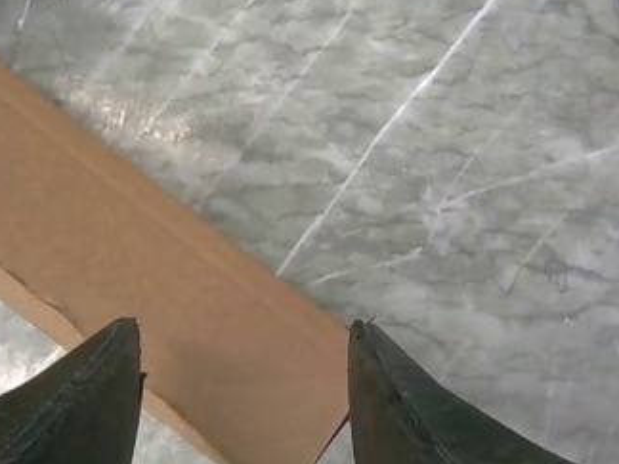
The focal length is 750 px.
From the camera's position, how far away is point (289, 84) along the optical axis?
0.298 metres

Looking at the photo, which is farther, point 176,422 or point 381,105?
point 381,105

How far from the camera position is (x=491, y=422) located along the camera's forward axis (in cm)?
9.5

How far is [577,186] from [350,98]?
0.314 ft

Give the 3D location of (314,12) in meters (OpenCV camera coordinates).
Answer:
(0.002, -0.087, 0.300)

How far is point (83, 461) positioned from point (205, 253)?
9.6 centimetres

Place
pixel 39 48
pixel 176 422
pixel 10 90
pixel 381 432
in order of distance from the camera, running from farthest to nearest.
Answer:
pixel 39 48 > pixel 10 90 > pixel 176 422 > pixel 381 432

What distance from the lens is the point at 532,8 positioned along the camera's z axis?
0.303m

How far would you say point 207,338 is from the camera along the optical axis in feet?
0.593

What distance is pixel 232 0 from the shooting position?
29.8 cm

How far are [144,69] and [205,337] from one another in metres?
0.151

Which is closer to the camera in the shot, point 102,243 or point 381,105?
point 102,243

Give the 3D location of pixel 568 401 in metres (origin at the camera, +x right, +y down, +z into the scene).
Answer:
(0.101, 0.067, 0.298)

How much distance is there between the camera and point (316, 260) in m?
0.296

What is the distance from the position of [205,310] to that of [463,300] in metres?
0.142

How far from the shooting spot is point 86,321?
0.168 meters

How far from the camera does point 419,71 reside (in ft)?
0.985

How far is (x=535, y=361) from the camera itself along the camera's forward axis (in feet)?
0.977

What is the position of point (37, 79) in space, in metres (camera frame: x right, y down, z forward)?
(-0.108, -0.061, 0.294)

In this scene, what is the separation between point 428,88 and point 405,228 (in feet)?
0.183

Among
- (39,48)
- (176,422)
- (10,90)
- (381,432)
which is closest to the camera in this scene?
(381,432)

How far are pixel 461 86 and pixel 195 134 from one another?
0.106m
